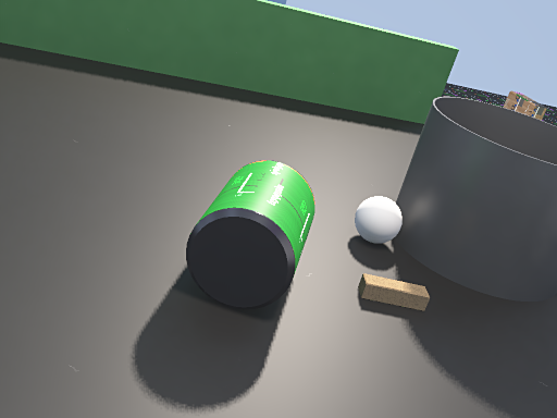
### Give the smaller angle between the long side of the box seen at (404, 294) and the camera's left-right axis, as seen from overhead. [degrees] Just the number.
3

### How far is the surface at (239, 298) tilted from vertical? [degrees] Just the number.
0

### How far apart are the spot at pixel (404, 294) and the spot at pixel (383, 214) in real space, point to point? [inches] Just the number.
4

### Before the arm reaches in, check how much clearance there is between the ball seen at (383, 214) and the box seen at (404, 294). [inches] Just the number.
3

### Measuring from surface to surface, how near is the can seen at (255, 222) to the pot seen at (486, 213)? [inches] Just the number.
5

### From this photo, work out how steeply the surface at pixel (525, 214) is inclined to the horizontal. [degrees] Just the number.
89

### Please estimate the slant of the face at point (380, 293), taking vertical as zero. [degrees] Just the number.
1

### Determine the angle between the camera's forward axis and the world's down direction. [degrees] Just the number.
66

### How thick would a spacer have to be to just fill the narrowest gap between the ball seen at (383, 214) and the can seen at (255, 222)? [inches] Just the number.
3

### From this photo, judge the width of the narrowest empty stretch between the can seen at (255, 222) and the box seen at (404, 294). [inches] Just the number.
2

